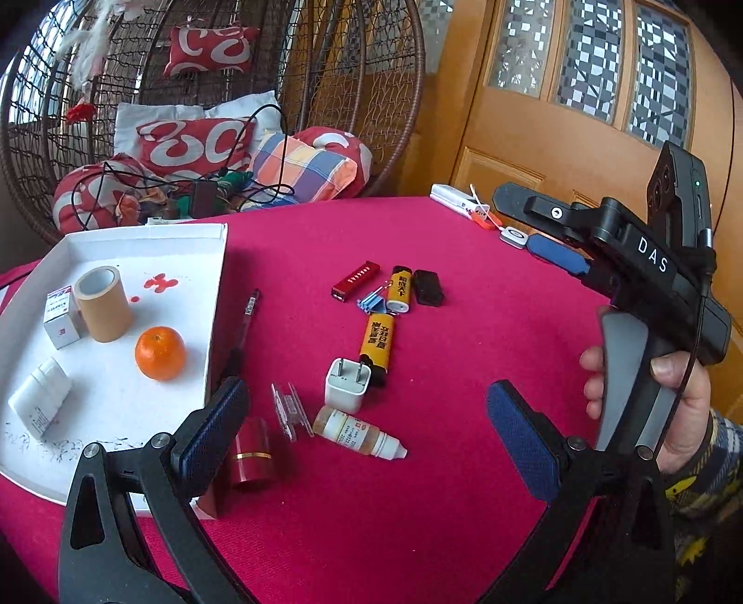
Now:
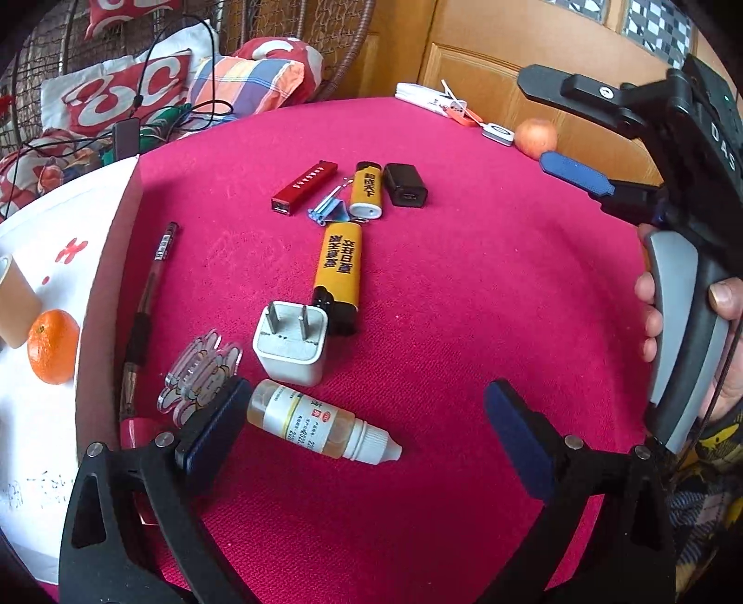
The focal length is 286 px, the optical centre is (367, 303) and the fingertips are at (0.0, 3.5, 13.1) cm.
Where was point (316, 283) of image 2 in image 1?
[362, 352]
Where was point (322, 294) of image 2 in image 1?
[365, 359]
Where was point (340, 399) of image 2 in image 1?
[372, 421]
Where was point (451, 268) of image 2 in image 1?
[455, 351]
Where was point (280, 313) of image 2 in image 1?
[344, 364]
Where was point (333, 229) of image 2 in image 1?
[375, 318]
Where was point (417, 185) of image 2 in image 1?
[437, 290]
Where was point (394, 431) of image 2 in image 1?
[404, 441]
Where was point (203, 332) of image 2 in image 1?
[283, 372]
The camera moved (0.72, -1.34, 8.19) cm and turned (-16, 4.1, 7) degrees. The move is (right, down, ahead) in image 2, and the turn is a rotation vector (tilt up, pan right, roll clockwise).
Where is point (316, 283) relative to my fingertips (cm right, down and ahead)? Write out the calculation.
Same point in image 1: (362, 352)
Lens distortion: small
Corrected for the turn = (362, 352) rotated by (16, -4.1, -7) degrees = (343, 273)
Shift in x = 343 − 316 = 27 px
Pixels from centre = 343 − 367 = -24 px
Depth = (focal length × move right − pixels from centre × move ahead) / shift = (286 × 0.72 − (-24) × 8.19) / 27 = (205.92 − (-196.56)) / 27 = 402.48 / 27 = 14.9 cm
Right of the camera = (x − centre x) × depth / focal length = (316 − 367) × 14.9 / 286 = -2.7 cm
Down from the camera = (y − centre y) × depth / focal length = (283 − 303) × 14.9 / 286 = -1.0 cm
Offset = (right, down, depth) − fingertips = (-2.7, -1.0, 14.9) − (0.0, 3.5, 13.1) = (-2.7, -4.5, 1.8) cm
Between the fingers? no
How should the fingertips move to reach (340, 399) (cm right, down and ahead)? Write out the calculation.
Same point in image 1: (372, 421)
Lens distortion: too large to triangulate
Estimated depth ≈ 12.0 cm
Right of the camera ≈ -1.2 cm
Down from the camera ≈ 4.2 cm
Offset = (right, down, depth) − fingertips = (-1.2, 4.2, 12.0) − (0.0, 3.5, 13.1) = (-1.2, 0.7, -1.1) cm
Between the fingers? yes
